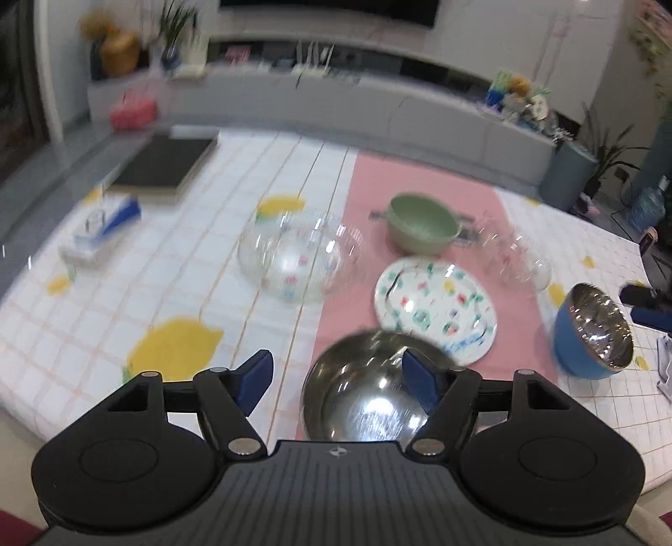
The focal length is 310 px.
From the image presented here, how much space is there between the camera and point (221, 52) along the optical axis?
57.15 inches

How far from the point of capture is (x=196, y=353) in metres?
0.270

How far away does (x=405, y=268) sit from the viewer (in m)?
0.366

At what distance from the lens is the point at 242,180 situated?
463 millimetres

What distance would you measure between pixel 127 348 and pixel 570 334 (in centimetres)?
46.9

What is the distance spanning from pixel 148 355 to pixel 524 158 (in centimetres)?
190.6

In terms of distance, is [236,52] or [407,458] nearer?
[407,458]

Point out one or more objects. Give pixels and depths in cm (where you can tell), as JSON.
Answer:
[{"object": "blue-sided steel bowl", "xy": [592, 332], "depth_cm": 30.0}, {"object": "pink runner", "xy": [451, 179], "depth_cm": 56.2}, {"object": "black book", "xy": [166, 166], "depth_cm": 43.2}, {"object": "clear glass dish", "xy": [300, 256]}, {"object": "green bowl", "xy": [422, 229]}, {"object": "chequered lemon cloth", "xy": [177, 269], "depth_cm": 33.1}]

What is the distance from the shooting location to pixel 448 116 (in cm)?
140.6

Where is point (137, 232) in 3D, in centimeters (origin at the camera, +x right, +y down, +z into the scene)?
(-26.9, -6.4, 36.1)

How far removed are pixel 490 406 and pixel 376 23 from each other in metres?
1.854

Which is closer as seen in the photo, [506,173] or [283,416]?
[283,416]

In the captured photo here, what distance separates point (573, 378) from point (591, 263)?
12.06 inches

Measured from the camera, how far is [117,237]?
1.071 ft

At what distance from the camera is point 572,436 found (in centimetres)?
5.1

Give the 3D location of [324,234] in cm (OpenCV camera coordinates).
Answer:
(-1.7, -5.9, 40.0)

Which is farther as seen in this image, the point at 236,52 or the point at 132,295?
the point at 236,52

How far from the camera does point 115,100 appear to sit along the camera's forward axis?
1440 mm
